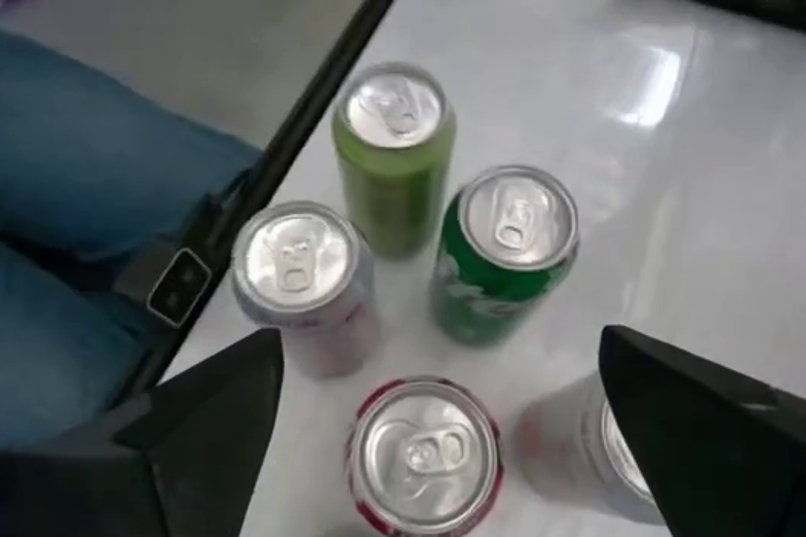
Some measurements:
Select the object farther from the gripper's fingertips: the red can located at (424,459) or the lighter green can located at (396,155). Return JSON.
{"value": "lighter green can"}

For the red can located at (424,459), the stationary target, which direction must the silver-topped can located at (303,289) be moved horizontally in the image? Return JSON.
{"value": "right"}

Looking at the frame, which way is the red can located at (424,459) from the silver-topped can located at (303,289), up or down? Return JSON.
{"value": "down"}

